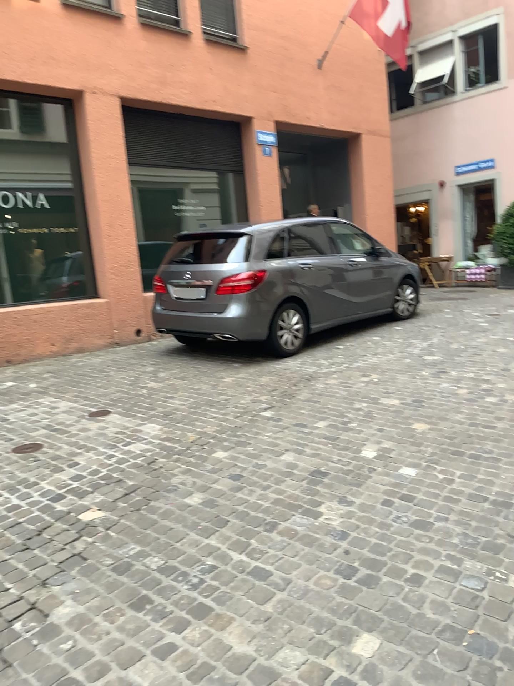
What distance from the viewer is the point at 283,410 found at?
447 cm

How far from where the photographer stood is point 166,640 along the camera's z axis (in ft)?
6.66

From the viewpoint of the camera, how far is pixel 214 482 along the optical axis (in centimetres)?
324

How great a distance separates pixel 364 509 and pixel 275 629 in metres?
0.94

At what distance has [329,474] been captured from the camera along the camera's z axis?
3.25m

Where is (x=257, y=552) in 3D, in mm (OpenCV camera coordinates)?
(5, 960, 2525)

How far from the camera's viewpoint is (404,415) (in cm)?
415

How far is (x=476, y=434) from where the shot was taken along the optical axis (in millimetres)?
3703

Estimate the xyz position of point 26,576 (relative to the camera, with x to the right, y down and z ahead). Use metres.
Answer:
(-0.98, 1.03, 2.45)

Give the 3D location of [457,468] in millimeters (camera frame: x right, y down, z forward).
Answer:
(1139, 752, 3209)

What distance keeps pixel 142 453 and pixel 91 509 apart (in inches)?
30.1

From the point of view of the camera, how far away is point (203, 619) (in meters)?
2.12

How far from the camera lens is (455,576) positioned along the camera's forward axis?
7.46ft

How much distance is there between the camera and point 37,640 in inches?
81.1

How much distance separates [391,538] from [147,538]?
1.13m

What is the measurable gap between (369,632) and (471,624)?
0.36 metres
